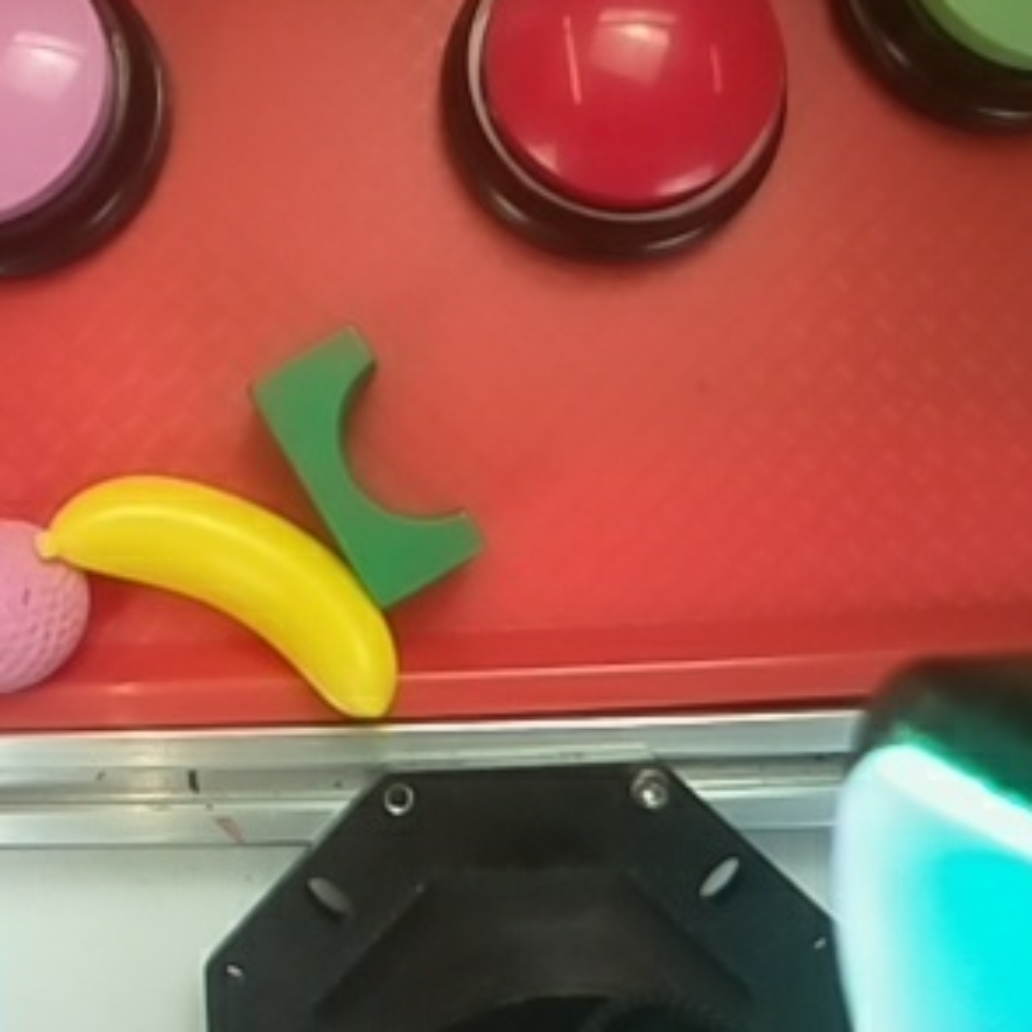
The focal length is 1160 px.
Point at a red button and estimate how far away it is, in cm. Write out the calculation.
Pixel: (620, 64)
Opposite edges: (470, 62), (785, 62)
Size in the image = 785 - 470 = 315 px
True size ≈ 7.7 cm
Depth = focal length * true size / size in the image = 1160 * 7.7 / 315 = 28.4 cm
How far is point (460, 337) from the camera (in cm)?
30.7
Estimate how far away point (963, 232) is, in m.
0.309
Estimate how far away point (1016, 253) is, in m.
0.309
